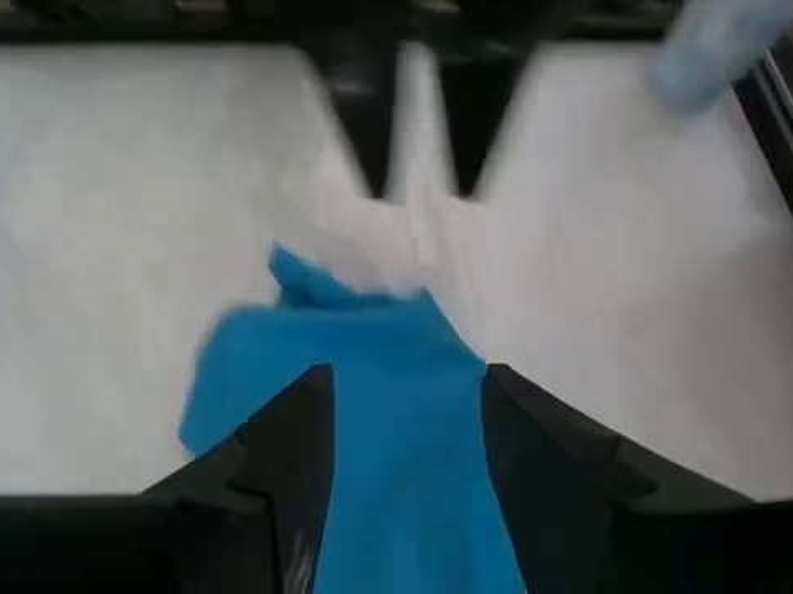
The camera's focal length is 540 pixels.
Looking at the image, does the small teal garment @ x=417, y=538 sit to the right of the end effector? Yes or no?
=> Yes
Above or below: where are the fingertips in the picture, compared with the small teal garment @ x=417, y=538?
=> Above
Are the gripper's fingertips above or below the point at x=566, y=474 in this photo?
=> Above
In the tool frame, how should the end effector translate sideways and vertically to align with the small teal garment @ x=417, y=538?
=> 20 mm to the right, 149 mm down
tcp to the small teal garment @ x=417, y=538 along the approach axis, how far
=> 111 mm
